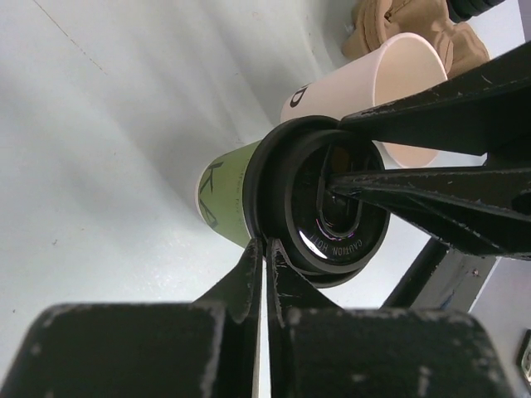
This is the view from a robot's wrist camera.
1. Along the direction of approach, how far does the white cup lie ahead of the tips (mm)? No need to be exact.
roughly 140 mm
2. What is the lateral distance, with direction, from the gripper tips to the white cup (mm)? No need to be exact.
right by 102 mm
